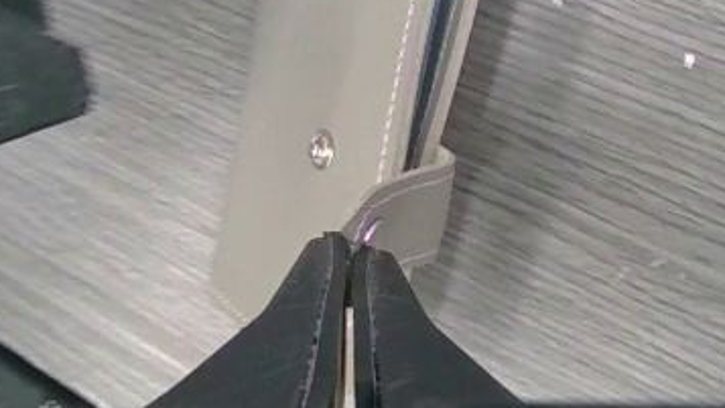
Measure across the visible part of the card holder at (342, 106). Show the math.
True size ≈ 4.7 cm
Edges: (245, 106), (439, 141)
Size in pixels = √((439 − 245)² + (141 − 106)²) = 197 px
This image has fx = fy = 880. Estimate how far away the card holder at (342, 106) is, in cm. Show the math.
Distance from the camera = focal length × true size ÷ size in pixels = 880 × 4.7 ÷ 197 = 21.0 cm
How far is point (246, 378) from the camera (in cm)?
8.8
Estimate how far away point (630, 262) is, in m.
0.22
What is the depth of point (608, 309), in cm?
22.2
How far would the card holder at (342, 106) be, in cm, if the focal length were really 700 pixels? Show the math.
Distance from the camera = focal length × true size ÷ size in pixels = 700 × 4.7 ÷ 197 = 16.7 cm
